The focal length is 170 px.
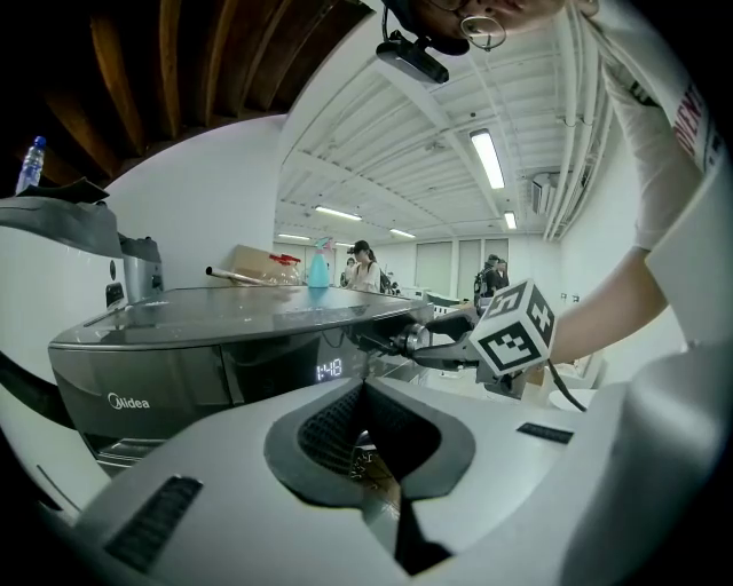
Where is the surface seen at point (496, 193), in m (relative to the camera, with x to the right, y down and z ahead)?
(2.481, -1.834, 2.489)

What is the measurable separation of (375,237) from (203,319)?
5212 millimetres

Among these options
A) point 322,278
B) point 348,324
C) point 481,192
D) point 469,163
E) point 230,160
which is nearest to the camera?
point 348,324

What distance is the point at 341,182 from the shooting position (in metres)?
2.610

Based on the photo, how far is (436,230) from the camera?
4347 millimetres

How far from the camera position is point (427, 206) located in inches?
142.85

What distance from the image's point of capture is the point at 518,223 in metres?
3.266

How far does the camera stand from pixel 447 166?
209.1 centimetres

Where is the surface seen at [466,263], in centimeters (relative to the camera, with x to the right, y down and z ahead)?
(277.7, -76.2, 420.4)

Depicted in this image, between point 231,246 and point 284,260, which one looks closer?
point 284,260

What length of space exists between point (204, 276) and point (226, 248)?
287 mm

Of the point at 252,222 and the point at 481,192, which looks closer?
the point at 252,222

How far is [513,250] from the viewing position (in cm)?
366.3

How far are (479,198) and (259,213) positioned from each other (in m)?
3.726

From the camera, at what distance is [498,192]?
2.440m

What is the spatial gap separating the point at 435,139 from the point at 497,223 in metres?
3.485

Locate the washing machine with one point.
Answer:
[172, 367]

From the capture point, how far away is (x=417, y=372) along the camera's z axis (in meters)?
0.326
